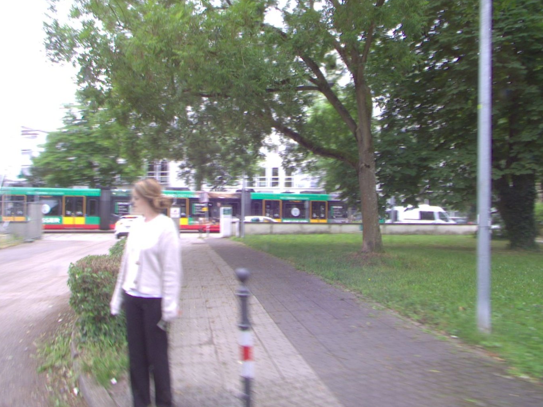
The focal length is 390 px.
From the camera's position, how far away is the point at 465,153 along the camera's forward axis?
536 inches

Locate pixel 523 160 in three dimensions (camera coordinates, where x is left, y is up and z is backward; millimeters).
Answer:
(-9202, 1514, -14880)

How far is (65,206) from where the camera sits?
31.3 m

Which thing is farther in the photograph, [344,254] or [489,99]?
[344,254]

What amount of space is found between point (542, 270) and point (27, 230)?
22707 mm

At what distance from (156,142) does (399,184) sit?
11.0 m

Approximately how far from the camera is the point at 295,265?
9736 millimetres

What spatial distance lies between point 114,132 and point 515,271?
33.6 ft

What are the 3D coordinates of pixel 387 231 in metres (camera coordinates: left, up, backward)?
(-7.57, -1.77, -26.15)

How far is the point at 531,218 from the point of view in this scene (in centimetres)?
1462

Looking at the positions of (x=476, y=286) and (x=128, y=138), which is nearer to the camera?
(x=476, y=286)

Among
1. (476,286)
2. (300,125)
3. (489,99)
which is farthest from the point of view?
(300,125)

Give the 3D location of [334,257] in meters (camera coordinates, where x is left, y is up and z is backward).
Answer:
(-1.71, -1.43, -10.92)

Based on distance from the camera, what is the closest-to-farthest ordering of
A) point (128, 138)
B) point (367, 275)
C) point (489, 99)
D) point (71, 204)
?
point (489, 99) < point (367, 275) < point (128, 138) < point (71, 204)

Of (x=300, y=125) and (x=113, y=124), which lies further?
(x=300, y=125)

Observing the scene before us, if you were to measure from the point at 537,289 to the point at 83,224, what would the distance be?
29.4 m

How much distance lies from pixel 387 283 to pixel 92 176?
38621 millimetres

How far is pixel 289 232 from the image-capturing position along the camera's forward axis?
80.5 feet

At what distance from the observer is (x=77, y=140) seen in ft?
120

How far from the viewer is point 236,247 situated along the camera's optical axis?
50.7 feet

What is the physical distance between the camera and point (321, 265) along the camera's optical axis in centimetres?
937

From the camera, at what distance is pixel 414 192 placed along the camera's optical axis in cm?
1538

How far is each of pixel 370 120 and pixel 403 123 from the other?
4.73 metres
